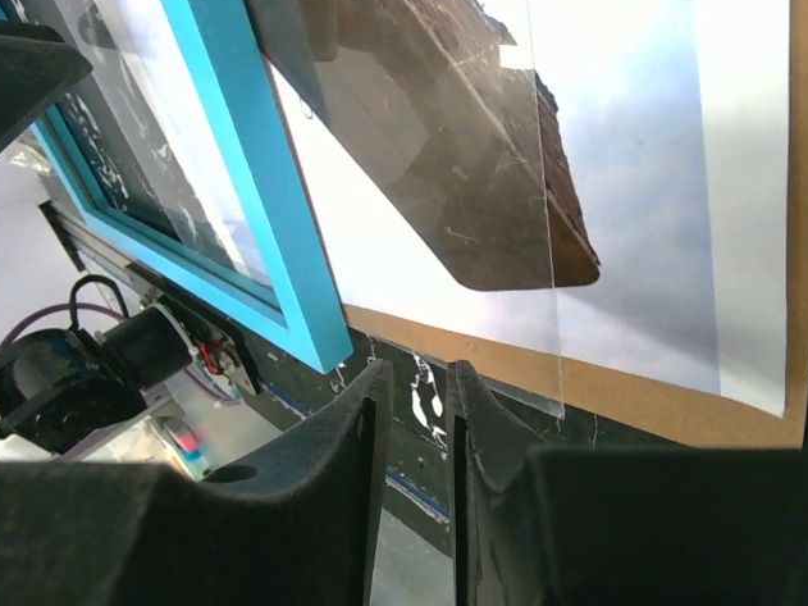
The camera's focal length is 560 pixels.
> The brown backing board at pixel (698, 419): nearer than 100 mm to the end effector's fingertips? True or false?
true
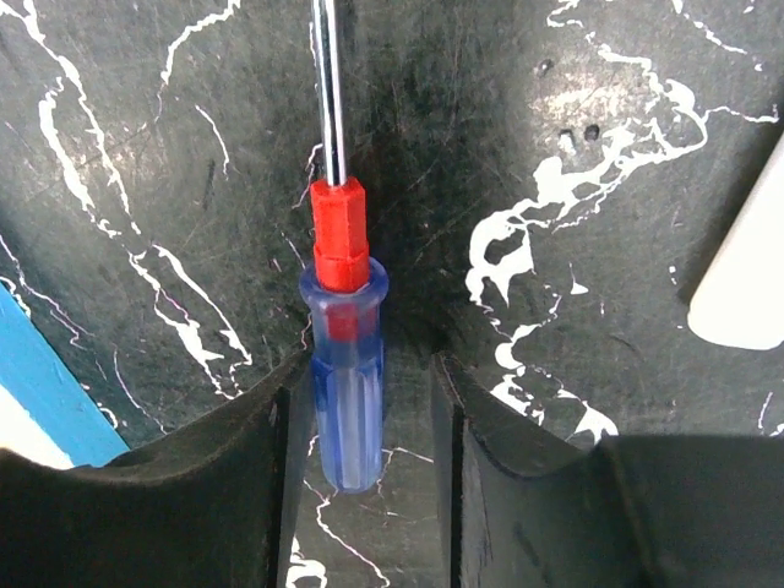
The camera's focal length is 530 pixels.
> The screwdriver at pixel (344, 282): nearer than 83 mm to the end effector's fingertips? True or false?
true
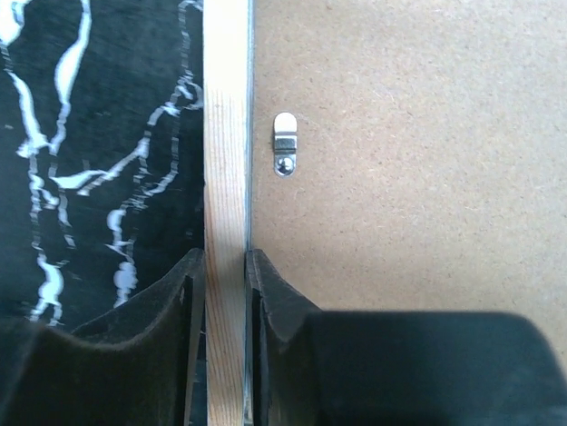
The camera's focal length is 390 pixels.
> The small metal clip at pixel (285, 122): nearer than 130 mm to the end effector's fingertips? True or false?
true
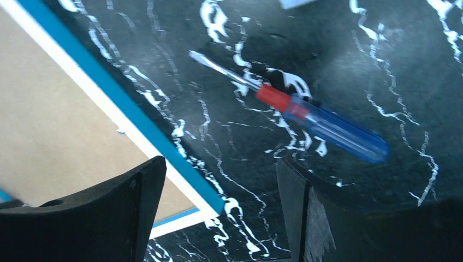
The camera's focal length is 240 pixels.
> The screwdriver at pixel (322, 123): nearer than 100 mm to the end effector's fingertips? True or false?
true
